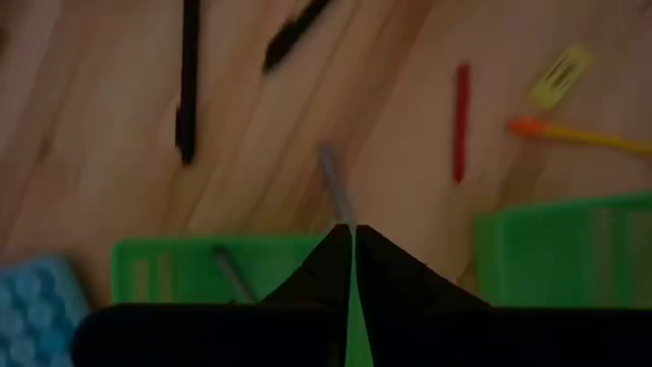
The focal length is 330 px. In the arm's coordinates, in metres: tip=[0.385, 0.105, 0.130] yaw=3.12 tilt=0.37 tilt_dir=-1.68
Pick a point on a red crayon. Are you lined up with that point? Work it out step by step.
Red crayon: pixel (462, 120)
Spot straight below the gripper: (336, 216)
Gap right in the picture ≈ 0.093 m
Gap up in the picture ≈ 0.071 m
Picture right, in the arm's axes = (cos(yaw), sin(yaw)) = (cos(3.12), sin(3.12)) = (-1.000, 0.022)
Picture up, in the arm's axes = (-sin(yaw), cos(yaw)) = (-0.022, -1.000)
Move = gap right × picture right + gap up × picture up = 0.093 × (-1.000, 0.022) + 0.071 × (-0.022, -1.000) = (-0.095, -0.069) m
New position = tip + move = (0.385, 0.105) + (-0.095, -0.069) = (0.290, 0.036) m
Length of the move = √((-0.095)² + (-0.069)²) = 0.117 m
Lined up (within 0.02 m)? 0.117 ≥ 0.02, so no
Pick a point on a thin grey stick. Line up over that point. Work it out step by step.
Thin grey stick: pixel (334, 187)
Spot straight below the gripper: (336, 216)
Gap right in the picture ≈ -0.001 m
Gap up in the picture ≈ 0.021 m
Picture right, in the arm's axes = (cos(yaw), sin(yaw)) = (cos(3.12), sin(3.12)) = (-1.000, 0.022)
Picture up, in the arm's axes = (-sin(yaw), cos(yaw)) = (-0.022, -1.000)
Move = gap right × picture right + gap up × picture up = -0.001 × (-1.000, 0.022) + 0.021 × (-0.022, -1.000) = (0.001, -0.021) m
New position = tip + move = (0.385, 0.105) + (0.001, -0.021) = (0.386, 0.084) m
Length of the move = √(0.001² + (-0.021)²) = 0.021 m
Already lined up (within 0.02 m)? 0.021 ≥ 0.02, so no
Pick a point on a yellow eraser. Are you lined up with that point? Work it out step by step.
Yellow eraser: pixel (559, 75)
Spot straight below the gripper: (336, 216)
Gap right in the picture ≈ 0.168 m
Gap up in the picture ≈ 0.105 m
Picture right, in the arm's axes = (cos(yaw), sin(yaw)) = (cos(3.12), sin(3.12)) = (-1.000, 0.022)
Picture up, in the arm's axes = (-sin(yaw), cos(yaw)) = (-0.022, -1.000)
Move = gap right × picture right + gap up × picture up = 0.168 × (-1.000, 0.022) + 0.105 × (-0.022, -1.000) = (-0.170, -0.101) m
New position = tip + move = (0.385, 0.105) + (-0.170, -0.101) = (0.215, 0.004) m
Length of the move = √((-0.170)² + (-0.101)²) = 0.198 m
Lined up (within 0.02 m)? 0.198 ≥ 0.02, so no
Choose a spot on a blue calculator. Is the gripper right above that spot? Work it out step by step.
Blue calculator: pixel (36, 308)
Spot straight below the gripper: (336, 216)
Gap right in the picture ≈ -0.198 m
Gap up in the picture ≈ -0.058 m
Picture right, in the arm's axes = (cos(yaw), sin(yaw)) = (cos(3.12), sin(3.12)) = (-1.000, 0.022)
Picture up, in the arm's axes = (-sin(yaw), cos(yaw)) = (-0.022, -1.000)
Move = gap right × picture right + gap up × picture up = -0.198 × (-1.000, 0.022) + (-0.058) × (-0.022, -1.000) = (0.199, 0.054) m
New position = tip + move = (0.385, 0.105) + (0.199, 0.054) = (0.584, 0.159) m
Length of the move = √(0.199² + 0.054²) = 0.206 m
Lined up (within 0.02 m)? 0.206 ≥ 0.02, so no
